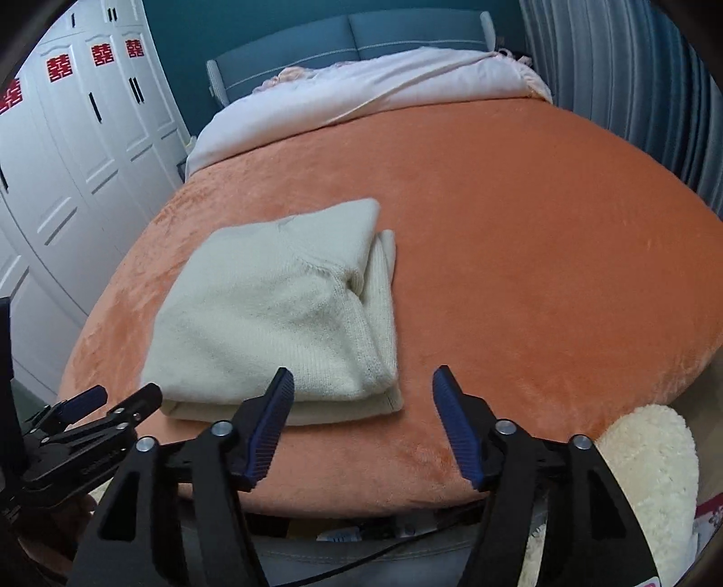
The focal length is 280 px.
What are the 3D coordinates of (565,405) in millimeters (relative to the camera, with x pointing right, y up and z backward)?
(139, -69, -147)

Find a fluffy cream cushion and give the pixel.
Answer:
(651, 478)

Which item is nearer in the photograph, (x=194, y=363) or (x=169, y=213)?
(x=194, y=363)

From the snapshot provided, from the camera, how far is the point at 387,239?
26.9cm

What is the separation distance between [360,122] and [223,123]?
53.9 cm

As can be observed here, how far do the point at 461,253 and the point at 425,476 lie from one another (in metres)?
0.202

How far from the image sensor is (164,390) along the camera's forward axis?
0.519 ft

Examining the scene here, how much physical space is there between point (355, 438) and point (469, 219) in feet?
0.847

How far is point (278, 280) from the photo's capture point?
0.195 meters

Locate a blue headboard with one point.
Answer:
(343, 40)

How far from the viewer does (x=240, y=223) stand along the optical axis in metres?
0.398

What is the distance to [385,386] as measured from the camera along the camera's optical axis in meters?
0.161

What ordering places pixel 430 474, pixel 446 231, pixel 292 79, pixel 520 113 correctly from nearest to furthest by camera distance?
1. pixel 430 474
2. pixel 446 231
3. pixel 520 113
4. pixel 292 79

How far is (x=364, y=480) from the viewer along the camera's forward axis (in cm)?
14.8

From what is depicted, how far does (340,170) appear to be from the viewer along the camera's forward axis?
1.502 feet

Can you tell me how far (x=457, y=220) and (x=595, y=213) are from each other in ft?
0.707

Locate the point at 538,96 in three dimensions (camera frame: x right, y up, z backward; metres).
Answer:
(0.741, 0.886, -0.758)

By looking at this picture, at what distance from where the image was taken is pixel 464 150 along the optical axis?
44.5 cm

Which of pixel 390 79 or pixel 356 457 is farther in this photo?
pixel 390 79
